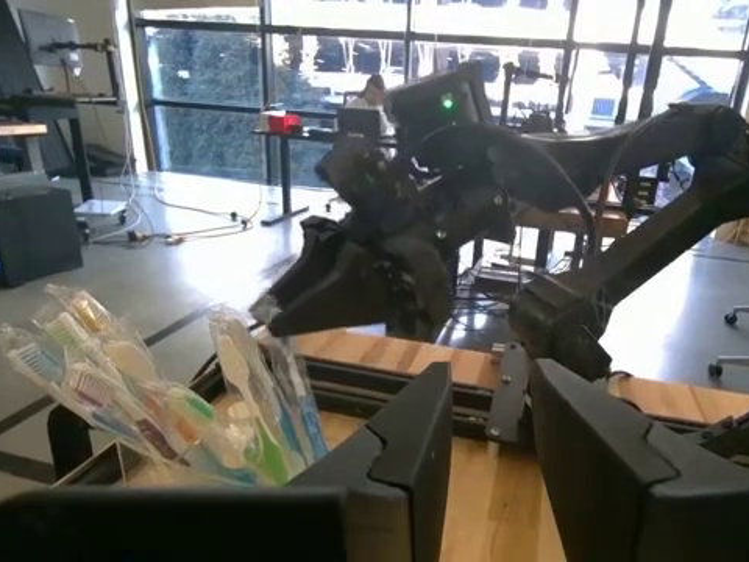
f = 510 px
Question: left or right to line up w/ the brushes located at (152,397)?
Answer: left

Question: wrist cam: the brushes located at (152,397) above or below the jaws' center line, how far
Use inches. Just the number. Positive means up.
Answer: -4.7

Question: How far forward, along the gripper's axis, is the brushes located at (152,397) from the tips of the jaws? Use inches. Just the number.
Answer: 6.9

